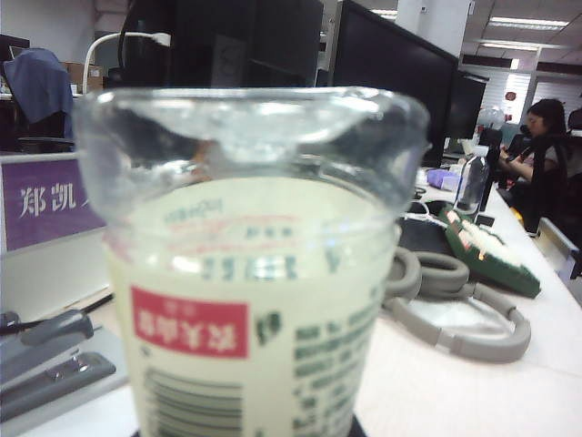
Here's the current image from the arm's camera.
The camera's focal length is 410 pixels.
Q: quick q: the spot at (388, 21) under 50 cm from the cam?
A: No.
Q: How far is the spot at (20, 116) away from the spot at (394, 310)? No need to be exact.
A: 331 cm.
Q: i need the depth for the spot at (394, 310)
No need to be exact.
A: 51 cm.
